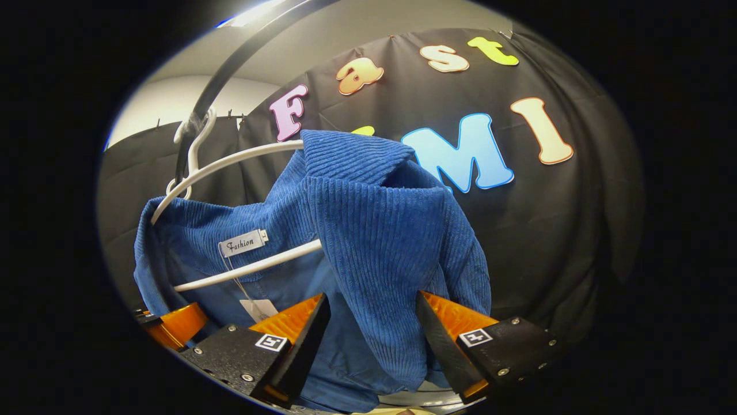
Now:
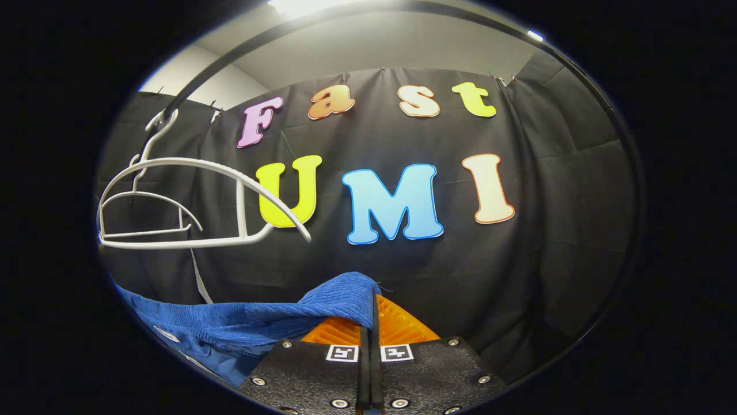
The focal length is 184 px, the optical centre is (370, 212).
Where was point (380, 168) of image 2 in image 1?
[436, 124]
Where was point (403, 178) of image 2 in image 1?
[462, 130]
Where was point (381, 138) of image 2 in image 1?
[426, 96]
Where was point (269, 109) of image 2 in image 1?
[296, 98]
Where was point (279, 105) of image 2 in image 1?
[305, 92]
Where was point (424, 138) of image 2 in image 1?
[466, 90]
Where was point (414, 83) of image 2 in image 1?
[431, 44]
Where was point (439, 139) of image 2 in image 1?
[480, 90]
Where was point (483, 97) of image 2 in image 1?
[499, 48]
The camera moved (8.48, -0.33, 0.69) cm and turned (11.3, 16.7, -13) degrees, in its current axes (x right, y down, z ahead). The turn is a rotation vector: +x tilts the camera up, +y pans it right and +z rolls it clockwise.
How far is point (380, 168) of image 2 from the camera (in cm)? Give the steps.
Match in image 1: (436, 124)
Lens distortion: too large to triangulate
Depth by eye ≈ 68.1 cm
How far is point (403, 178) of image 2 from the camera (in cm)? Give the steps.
Match in image 1: (462, 130)
Lens distortion: too large to triangulate
Depth by eye ≈ 66.3 cm
